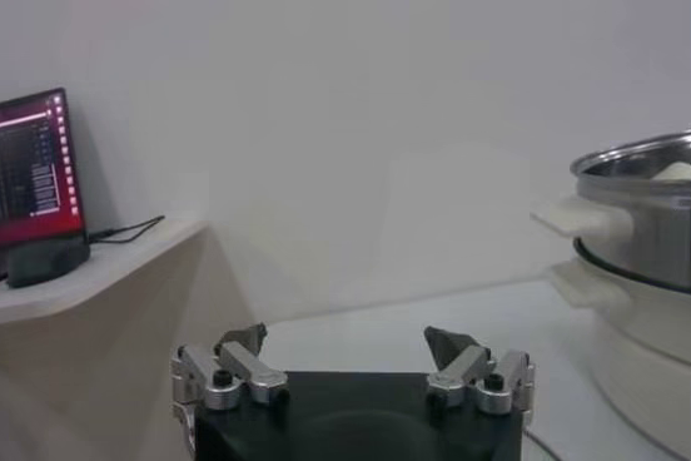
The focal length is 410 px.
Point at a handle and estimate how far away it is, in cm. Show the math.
Pixel: (575, 217)
Edges: (532, 213), (632, 221)
Span in the image = √((632 − 532)² + (221 − 213)²) = 100 px
Physical span ≈ 7.1 cm
Distance = focal length × physical span / span in the image = 410 × 7.1 / 100 = 29.1 cm
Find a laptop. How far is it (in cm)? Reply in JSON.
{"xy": [5, 197], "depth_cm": 71.1}
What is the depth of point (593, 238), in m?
0.281
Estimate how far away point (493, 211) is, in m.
0.623
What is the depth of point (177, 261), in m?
0.718
